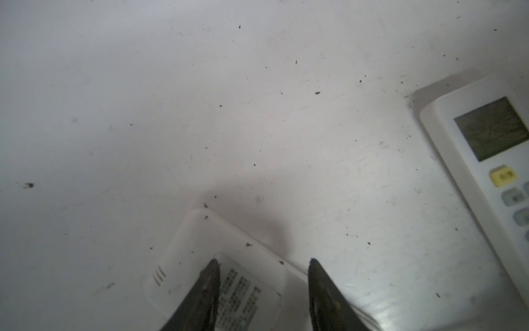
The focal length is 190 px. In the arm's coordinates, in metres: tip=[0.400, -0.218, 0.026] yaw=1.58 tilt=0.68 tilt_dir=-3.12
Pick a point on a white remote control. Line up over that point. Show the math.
White remote control: pixel (476, 121)
Going straight down, the gripper lands at: (261, 266)
Gap right in the image ≈ 0.129 m
Gap up in the image ≈ 0.074 m
Image right, in the arm's axes = (cos(yaw), sin(yaw)) = (cos(1.58), sin(1.58)) = (-0.009, 1.000)
Image up, in the arm's axes = (-sin(yaw), cos(yaw)) = (-1.000, -0.009)
Move = gap right * image right + gap up * image up = 0.129 * (-0.009, 1.000) + 0.074 * (-1.000, -0.009) = (-0.075, 0.128) m
Goal = tip + move = (0.400, -0.218) + (-0.075, 0.128) = (0.325, -0.090) m
Distance to move = sqrt((-0.075)^2 + 0.128^2) = 0.148 m
Already lined up (within 0.02 m)? 0.148 >= 0.02, so no
